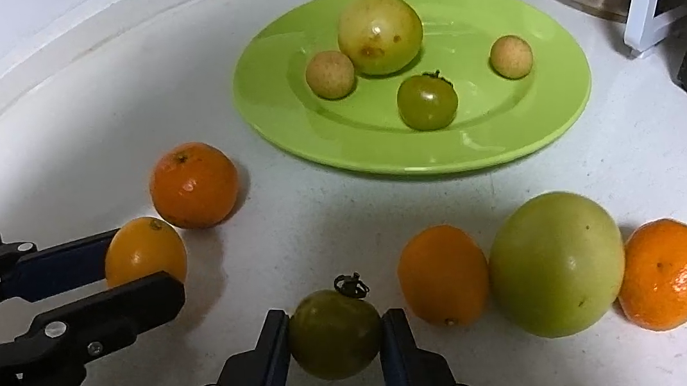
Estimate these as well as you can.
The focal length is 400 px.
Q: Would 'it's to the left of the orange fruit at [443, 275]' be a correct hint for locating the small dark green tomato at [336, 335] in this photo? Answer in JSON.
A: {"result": "yes"}
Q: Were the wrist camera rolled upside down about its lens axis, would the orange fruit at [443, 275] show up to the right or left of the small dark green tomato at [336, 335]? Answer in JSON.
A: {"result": "left"}
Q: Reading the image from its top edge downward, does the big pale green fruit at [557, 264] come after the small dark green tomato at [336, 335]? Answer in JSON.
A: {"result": "no"}
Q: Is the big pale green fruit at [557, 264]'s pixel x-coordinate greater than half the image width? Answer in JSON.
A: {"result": "yes"}
